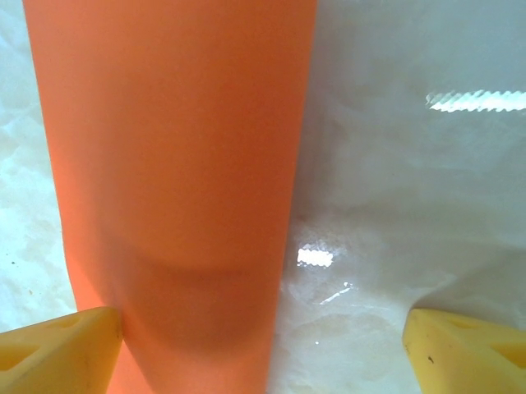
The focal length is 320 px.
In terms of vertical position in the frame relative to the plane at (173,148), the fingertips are further down.
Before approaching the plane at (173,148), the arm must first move 2 cm to the left and 5 cm up.
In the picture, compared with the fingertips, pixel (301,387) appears lower.
